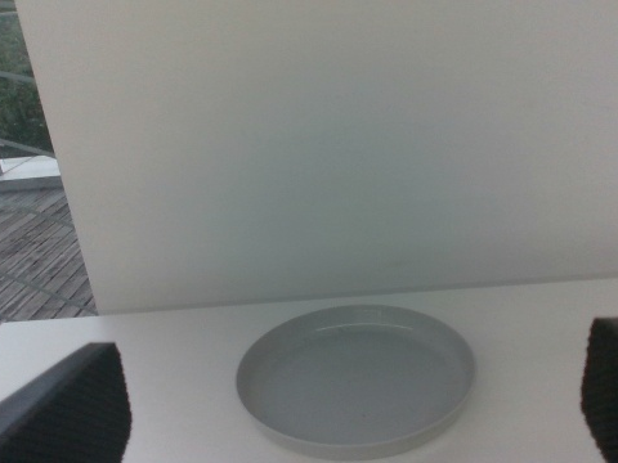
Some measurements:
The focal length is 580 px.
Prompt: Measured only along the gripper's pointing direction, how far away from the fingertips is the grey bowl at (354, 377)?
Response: 29.0 cm

